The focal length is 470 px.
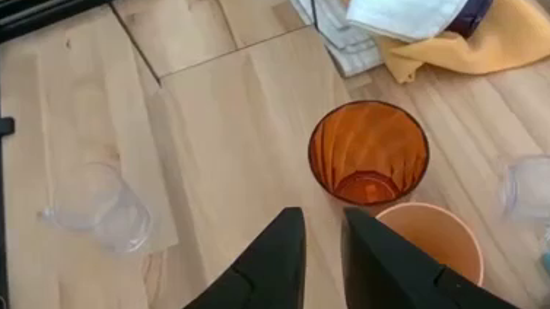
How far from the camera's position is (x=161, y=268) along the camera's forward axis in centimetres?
50.7

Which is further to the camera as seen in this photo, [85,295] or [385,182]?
[85,295]

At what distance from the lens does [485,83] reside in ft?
1.79

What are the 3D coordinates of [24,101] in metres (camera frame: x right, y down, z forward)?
(-0.343, -0.073, 0.653)

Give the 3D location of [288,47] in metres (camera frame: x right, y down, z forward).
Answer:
(0.016, -0.128, 0.564)

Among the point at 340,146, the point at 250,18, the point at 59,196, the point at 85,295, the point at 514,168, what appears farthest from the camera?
the point at 250,18

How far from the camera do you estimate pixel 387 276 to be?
0.07 meters

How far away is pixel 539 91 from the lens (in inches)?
20.87

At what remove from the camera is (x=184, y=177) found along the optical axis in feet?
1.66

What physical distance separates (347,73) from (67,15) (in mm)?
443

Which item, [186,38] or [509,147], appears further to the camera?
[186,38]

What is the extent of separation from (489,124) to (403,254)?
493 mm

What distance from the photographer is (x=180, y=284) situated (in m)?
0.49

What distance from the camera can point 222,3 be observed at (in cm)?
67.8

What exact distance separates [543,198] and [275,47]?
1.083 ft

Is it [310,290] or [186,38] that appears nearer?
[310,290]

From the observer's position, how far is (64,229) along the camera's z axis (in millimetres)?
546

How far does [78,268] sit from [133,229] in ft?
0.23

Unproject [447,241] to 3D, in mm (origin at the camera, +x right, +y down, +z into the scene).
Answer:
(118, 59, 324)

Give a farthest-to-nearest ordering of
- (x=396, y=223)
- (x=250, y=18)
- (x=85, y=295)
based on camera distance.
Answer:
(x=250, y=18) > (x=85, y=295) > (x=396, y=223)

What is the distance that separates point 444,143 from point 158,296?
13.61 inches

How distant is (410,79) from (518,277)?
9.66 inches

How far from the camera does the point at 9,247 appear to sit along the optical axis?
0.55m
